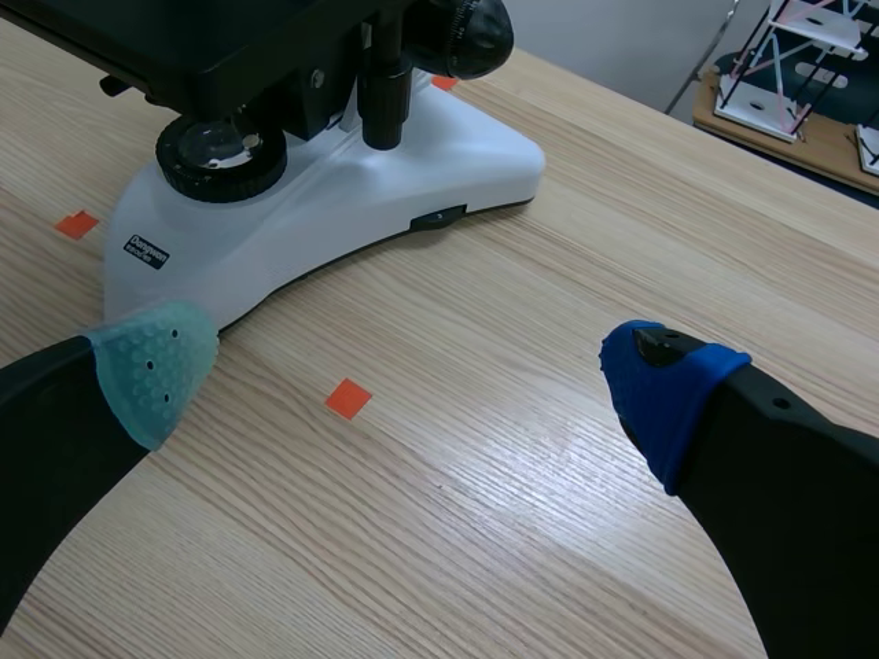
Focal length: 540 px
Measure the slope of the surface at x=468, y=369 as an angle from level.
0 degrees
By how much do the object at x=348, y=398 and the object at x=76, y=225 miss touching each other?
20 cm
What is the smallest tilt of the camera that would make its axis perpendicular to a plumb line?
58 degrees
